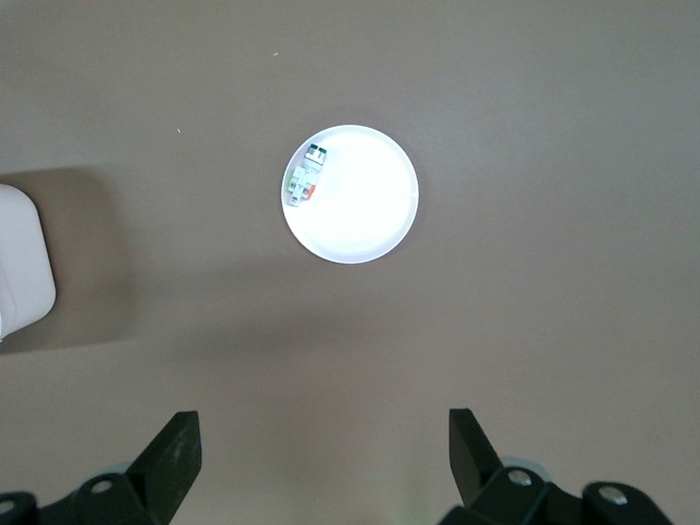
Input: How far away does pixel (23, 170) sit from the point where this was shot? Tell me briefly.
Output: The depth of pixel (23, 170) is 591 mm.
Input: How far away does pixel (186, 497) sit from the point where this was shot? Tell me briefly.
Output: The depth of pixel (186, 497) is 667 mm.
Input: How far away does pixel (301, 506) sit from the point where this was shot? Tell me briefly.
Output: The depth of pixel (301, 506) is 666 mm.
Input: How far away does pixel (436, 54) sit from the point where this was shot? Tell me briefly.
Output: The depth of pixel (436, 54) is 555 mm.
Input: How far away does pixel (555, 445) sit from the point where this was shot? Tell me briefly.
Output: The depth of pixel (555, 445) is 640 mm.
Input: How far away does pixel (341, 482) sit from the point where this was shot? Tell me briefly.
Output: The depth of pixel (341, 482) is 658 mm.
